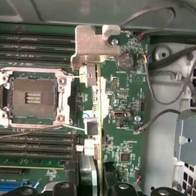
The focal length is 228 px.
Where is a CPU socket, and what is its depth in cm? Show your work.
Pixel: (32, 98)
Edges: (30, 127), (33, 68)
Span in pixels = sqrt((33 - 30)^2 + (127 - 68)^2) = 59 px
Physical span: about 7.5 cm
Depth = focal length * physical span / span in pixels = 228 * 7.5 / 59 = 29.0 cm
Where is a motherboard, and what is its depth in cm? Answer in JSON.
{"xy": [124, 105], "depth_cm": 29.1}
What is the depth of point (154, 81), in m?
0.31
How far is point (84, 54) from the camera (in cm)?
12.4
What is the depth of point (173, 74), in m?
0.30
